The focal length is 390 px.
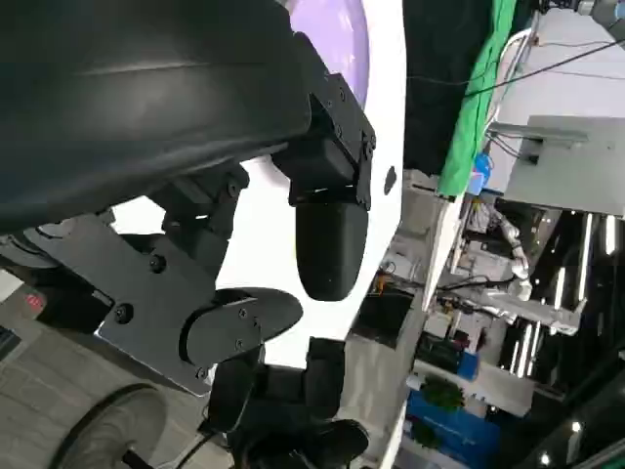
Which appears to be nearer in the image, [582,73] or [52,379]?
[52,379]

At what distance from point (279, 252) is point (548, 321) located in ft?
7.333

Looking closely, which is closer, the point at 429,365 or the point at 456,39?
the point at 456,39

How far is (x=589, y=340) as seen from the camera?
383.9 centimetres

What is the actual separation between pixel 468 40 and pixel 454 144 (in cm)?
24.5

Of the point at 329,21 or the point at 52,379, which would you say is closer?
the point at 329,21

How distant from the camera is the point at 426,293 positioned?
4.774ft

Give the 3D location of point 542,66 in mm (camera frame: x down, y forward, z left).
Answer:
(-837, 1876, -1107)

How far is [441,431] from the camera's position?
13.918ft

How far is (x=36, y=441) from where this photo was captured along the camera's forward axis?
0.996 m

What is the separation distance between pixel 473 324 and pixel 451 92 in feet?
15.128

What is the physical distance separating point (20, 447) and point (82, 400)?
0.163 metres

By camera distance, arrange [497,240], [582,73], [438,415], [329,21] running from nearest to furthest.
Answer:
1. [329,21]
2. [582,73]
3. [497,240]
4. [438,415]

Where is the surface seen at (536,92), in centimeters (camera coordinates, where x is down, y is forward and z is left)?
(-75.4, 199.0, -114.3)

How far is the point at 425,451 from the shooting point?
419.8cm

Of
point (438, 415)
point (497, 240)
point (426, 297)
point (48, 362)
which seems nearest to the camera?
point (48, 362)

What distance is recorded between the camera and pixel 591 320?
3810 mm

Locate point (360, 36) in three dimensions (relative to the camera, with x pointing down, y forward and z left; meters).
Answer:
(-0.214, 0.409, -0.046)

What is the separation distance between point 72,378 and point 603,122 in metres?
1.984

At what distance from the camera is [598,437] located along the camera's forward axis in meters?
3.239

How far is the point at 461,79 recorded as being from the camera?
2.812ft

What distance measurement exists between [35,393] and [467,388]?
180.43 inches

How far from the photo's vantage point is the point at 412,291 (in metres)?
2.778
